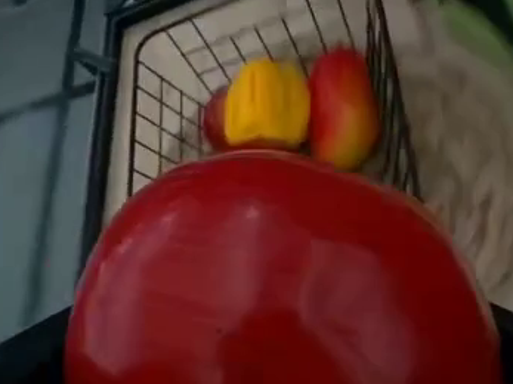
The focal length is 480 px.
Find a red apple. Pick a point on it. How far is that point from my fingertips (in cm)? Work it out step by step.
Where the fingertips would meet: pixel (287, 314), depth ≈ 11.0 cm
Red apple: pixel (283, 328), depth ≈ 6.4 cm
Forward = object depth - fingertip depth = 6.4 - 11.0 = -4.6 cm
Right of the fingertips ≈ -0.5 cm
Down from the fingertips ≈ -0.6 cm
Distance = √(forward² + right² + down²) = √((-4.6)² + (-0.5)² + (-0.6)²) = 4.7 cm
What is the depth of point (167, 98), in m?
0.602
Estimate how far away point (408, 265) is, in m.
0.069
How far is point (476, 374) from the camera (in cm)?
7.0
